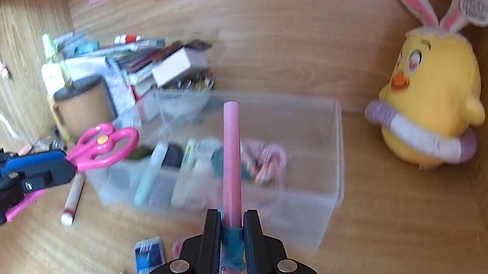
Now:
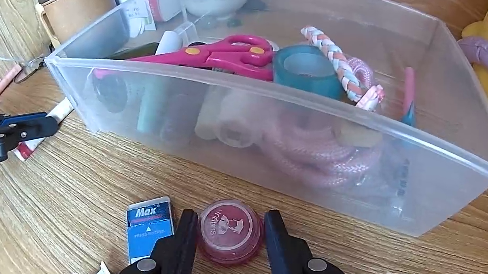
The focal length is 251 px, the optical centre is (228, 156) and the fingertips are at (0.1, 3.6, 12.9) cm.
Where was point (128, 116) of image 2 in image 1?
[131, 193]
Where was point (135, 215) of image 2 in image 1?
[140, 250]
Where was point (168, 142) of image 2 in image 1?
[157, 208]
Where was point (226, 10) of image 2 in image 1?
[192, 111]
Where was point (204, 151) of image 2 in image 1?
[178, 212]
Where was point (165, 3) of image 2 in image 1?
[148, 110]
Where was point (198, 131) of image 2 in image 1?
[173, 202]
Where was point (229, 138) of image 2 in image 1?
[190, 204]
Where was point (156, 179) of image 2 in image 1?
[151, 230]
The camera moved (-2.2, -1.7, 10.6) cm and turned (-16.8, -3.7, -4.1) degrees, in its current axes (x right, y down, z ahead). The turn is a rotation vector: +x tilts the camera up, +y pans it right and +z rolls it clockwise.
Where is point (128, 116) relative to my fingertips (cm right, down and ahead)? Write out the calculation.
In image 1: (131, 193)
Lens distortion: too large to triangulate
Depth by eye ≈ 14.5 cm
Right of the camera ≈ -6.2 cm
Down from the camera ≈ -2.4 cm
From the fingertips = (right, down, depth) - fingertips = (-6.2, -2.4, 14.5) - (0.1, 3.6, 12.9) = (-6.3, -6.0, 1.6) cm
If I closed now, would that point be between the fingertips? no
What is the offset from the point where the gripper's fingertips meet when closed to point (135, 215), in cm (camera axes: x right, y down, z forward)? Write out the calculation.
In image 1: (140, 250)
Lens distortion: too large to triangulate
Depth by eye ≈ 13.2 cm
Right of the camera ≈ -5.3 cm
Down from the camera ≈ 3.4 cm
From the fingertips = (right, down, depth) - fingertips = (-5.3, 3.4, 13.2) - (0.1, 3.6, 12.9) = (-5.4, -0.2, 0.3) cm
If I closed now, would that point be between the fingertips? no
